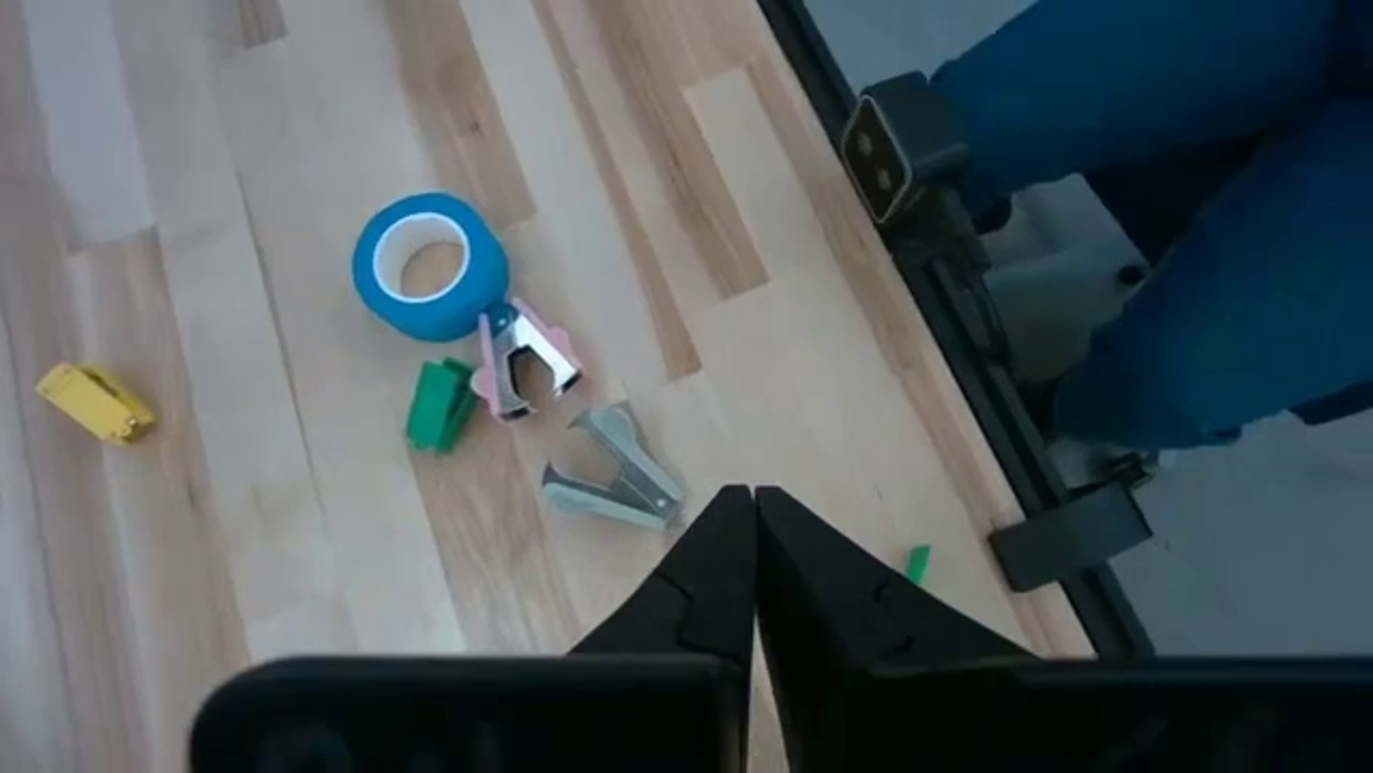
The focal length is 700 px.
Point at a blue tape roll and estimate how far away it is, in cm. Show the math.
Location: (425, 217)
Opposite edges: (377, 214), (477, 314)
Apparent size = √((477 − 377)² + (314 − 214)²) = 141 px
Real size ≈ 6.5 cm
Distance from the camera = focal length × real size ÷ apparent size = 700 × 6.5 ÷ 141 = 32.3 cm
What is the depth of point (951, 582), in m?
0.28
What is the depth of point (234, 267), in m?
0.33
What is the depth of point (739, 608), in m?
0.07
